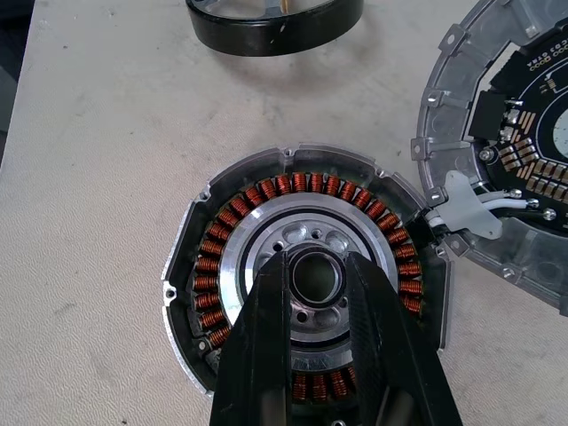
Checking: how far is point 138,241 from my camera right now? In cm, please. 15 cm
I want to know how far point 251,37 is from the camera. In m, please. 0.15 m
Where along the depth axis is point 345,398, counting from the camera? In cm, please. 10 cm
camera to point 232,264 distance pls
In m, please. 0.11 m
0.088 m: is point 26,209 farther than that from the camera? yes
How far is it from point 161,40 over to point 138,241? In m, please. 0.12 m
